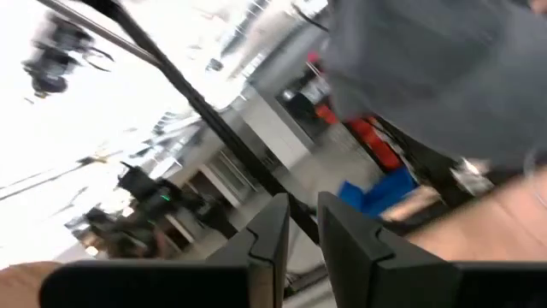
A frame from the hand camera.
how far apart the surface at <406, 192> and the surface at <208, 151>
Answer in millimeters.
3806 millimeters
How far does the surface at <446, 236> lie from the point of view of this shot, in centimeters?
64.9 centimeters
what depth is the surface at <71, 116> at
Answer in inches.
123.5 inches
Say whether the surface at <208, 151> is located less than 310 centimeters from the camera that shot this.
No
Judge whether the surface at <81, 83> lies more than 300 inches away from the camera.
No
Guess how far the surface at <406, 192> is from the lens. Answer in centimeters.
231.4 centimeters
